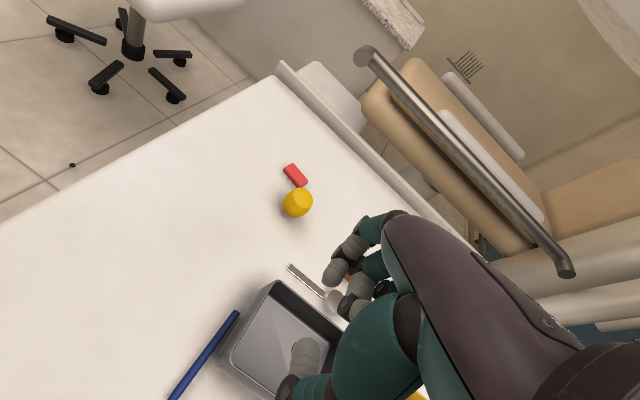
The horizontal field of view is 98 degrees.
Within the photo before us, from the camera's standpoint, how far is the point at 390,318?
0.298ft

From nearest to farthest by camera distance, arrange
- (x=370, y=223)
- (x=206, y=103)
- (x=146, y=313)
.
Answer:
(x=370, y=223)
(x=146, y=313)
(x=206, y=103)

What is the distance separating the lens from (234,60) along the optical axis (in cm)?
199.9

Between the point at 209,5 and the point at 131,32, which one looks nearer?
the point at 209,5

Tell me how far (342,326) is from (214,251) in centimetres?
23.4

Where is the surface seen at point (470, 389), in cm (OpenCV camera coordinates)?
(3.4, 4.3, 6.4)

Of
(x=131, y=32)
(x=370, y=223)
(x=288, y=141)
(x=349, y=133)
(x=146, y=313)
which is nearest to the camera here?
(x=370, y=223)

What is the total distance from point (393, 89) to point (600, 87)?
2.886m

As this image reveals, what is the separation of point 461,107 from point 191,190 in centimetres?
155.1

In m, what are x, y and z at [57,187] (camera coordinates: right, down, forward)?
(-0.989, -0.047, 1.055)

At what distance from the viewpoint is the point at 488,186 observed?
2.195 feet

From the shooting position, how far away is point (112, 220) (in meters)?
0.334

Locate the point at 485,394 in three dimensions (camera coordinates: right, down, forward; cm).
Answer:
(3.6, 4.3, 6.1)

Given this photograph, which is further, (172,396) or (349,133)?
(349,133)

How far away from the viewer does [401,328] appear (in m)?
0.088

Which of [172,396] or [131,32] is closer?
[172,396]

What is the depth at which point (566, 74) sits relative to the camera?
94.01 inches

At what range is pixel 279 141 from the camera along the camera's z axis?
569 millimetres

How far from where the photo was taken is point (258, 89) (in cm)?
60.8

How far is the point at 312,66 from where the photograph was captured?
1.593 metres

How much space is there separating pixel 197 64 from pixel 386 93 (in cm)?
123.1

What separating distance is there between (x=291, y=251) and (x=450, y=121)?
100.0 cm

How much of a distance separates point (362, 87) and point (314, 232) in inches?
59.21
